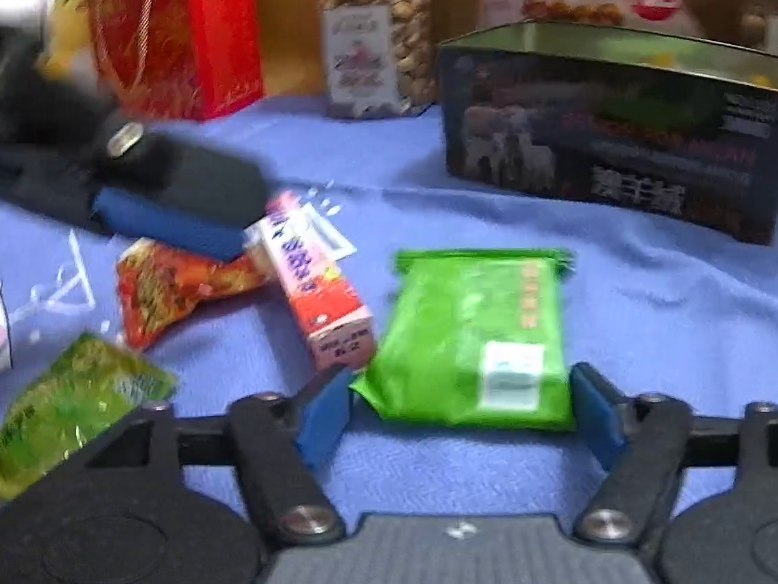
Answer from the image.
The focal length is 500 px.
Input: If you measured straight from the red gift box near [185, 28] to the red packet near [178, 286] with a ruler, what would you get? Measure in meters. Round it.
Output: 0.36
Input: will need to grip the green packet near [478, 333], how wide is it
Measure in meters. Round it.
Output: 0.05
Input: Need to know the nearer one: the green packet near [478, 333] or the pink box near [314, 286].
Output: green packet
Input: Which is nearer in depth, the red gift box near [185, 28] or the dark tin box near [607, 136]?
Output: dark tin box
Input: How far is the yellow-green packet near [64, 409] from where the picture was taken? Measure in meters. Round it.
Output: 0.13
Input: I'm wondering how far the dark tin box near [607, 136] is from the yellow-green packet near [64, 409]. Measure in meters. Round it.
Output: 0.26
